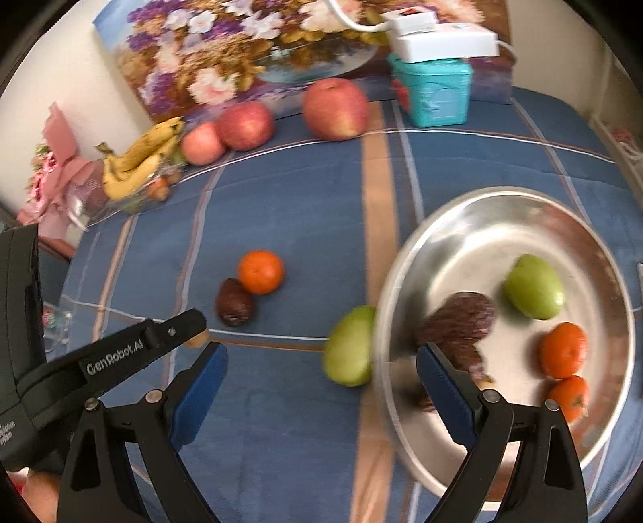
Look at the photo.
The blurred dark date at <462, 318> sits 12.9 cm from the camera.
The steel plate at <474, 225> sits 15.8 cm from the camera.
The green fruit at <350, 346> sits 13.9 cm from the camera.
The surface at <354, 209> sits 20.5 cm from the camera.
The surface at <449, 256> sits 16.4 cm from the camera.
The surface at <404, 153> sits 21.4 cm from the camera.
